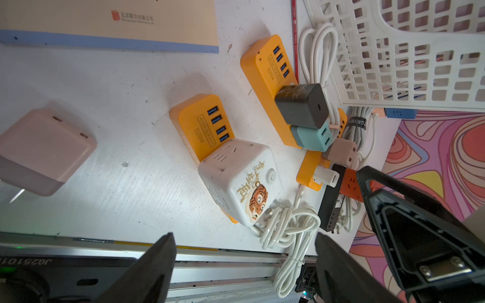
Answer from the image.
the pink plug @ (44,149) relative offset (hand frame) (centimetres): left: 14, up: 4 and forward: 4
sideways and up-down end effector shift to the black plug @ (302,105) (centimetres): right: 7 and up: 4
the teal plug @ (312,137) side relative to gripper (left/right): right
